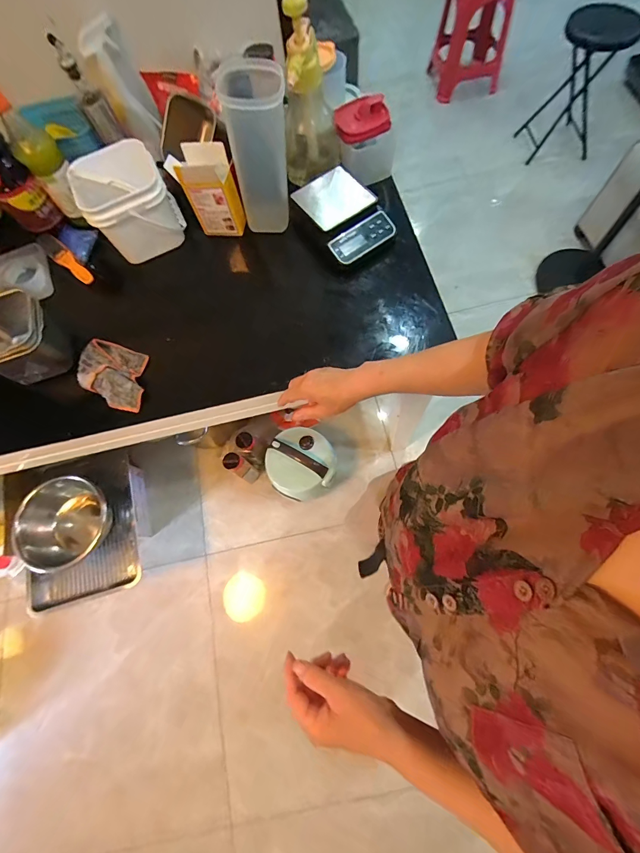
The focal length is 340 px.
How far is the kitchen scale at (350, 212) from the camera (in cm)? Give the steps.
Edges: (318, 177), (371, 256)
Real span ≈ 21.2 cm
Span in pixels = sqrt((371 - 318)^2 + (256 - 177)^2) = 95 px
Distance = focal length * real span / span in pixels = 340 * 21.2 / 95 = 75.9 cm
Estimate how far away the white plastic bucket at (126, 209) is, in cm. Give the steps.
Edges: (98, 150), (155, 258)
Real span ≈ 27.0 cm
Span in pixels = sqrt((155 - 98)^2 + (258 - 150)^2) = 122 px
Distance = focal length * real span / span in pixels = 340 * 27.0 / 122 = 75.2 cm
